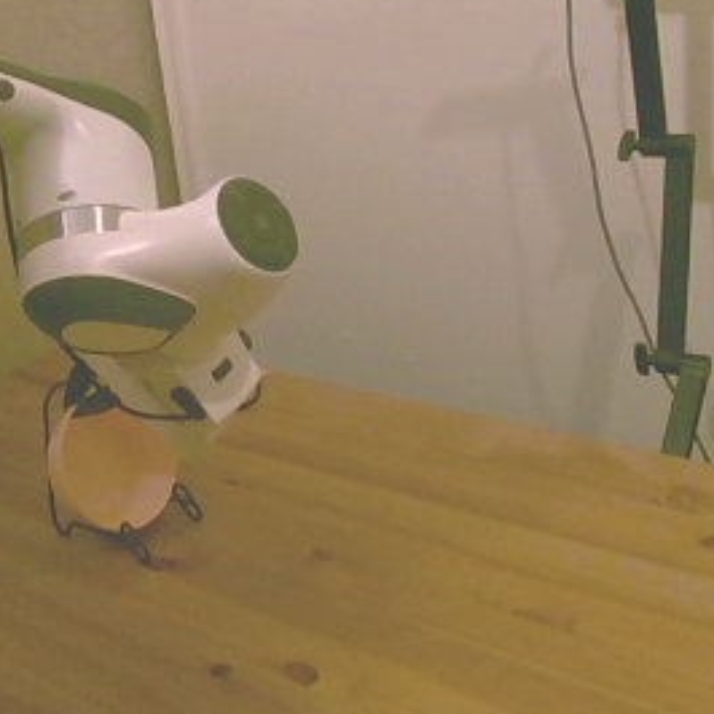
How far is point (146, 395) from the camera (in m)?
0.82
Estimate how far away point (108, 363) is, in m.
0.83
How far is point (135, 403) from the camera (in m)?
0.84
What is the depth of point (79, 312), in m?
0.64
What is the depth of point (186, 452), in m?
0.83
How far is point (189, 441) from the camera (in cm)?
82.1
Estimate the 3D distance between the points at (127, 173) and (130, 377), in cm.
21.1
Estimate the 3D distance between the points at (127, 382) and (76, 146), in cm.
23.4
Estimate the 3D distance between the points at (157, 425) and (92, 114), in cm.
27.8
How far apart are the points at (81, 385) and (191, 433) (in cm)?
12.5
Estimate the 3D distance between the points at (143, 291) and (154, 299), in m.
0.01
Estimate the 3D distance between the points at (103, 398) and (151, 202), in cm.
25.3
